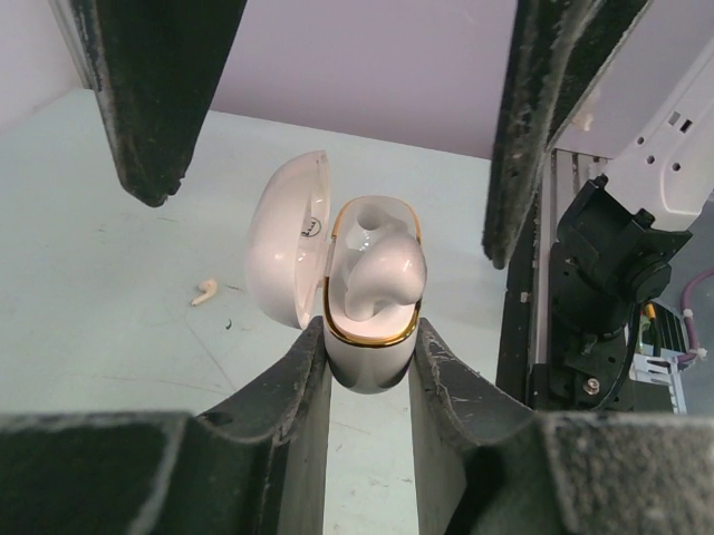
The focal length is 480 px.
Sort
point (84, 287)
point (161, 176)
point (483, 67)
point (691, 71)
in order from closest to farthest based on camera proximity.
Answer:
point (161, 176) < point (691, 71) < point (84, 287) < point (483, 67)

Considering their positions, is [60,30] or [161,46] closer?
[161,46]

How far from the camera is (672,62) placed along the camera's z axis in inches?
21.98

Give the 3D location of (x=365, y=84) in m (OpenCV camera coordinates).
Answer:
(0.013, -0.265, 0.692)

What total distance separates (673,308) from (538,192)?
0.751 ft

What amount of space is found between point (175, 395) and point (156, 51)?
1.164 feet

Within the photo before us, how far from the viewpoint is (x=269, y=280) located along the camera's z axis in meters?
0.10

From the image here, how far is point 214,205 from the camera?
22.89 inches

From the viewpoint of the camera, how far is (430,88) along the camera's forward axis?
667 mm

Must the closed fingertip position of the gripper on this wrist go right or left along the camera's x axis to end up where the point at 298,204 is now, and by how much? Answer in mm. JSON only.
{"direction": "left", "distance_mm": 18}

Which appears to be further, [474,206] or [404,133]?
[404,133]

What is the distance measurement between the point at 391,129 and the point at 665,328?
0.46 m

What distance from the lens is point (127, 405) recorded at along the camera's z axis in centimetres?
40.1

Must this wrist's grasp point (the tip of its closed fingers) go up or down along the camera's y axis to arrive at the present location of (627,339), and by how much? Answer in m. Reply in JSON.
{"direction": "down", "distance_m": 0.049}

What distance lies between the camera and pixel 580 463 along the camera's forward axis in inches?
1.27

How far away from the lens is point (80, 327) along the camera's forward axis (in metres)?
0.46

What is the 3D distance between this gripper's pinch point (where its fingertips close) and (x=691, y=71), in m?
0.30

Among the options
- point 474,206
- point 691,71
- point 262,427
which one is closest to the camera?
point 262,427

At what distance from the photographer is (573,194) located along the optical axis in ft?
1.99

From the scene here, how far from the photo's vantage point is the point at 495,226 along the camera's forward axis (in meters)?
0.08

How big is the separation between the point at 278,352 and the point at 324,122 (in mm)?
438

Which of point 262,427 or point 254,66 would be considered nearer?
point 262,427

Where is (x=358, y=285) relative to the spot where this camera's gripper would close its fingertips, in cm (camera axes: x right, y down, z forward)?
(-0.5, -1.4, -4.7)

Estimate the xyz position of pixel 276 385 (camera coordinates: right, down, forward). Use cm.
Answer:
(-1.5, 2.2, 9.2)

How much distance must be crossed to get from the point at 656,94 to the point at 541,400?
0.44 meters

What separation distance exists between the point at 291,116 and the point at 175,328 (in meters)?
0.43

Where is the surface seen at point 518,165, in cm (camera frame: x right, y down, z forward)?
(2.7, -1.7, 7.8)
